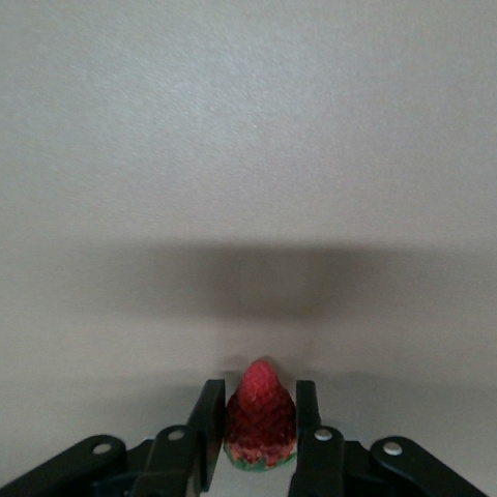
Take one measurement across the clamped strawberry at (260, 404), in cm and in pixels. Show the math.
Real size ~ 3.9 cm
Edges: (260, 359), (260, 469)
Apparent size = 469 - 359 = 110 px
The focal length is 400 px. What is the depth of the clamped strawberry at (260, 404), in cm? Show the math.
Depth = focal length * real size / apparent size = 400 * 3.9 / 110 = 14.2 cm
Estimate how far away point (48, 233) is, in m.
0.155
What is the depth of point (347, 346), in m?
0.168
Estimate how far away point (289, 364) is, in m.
0.168
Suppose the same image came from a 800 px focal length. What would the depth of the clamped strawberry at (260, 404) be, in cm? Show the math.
Depth = focal length * real size / apparent size = 800 * 3.9 / 110 = 28.4 cm
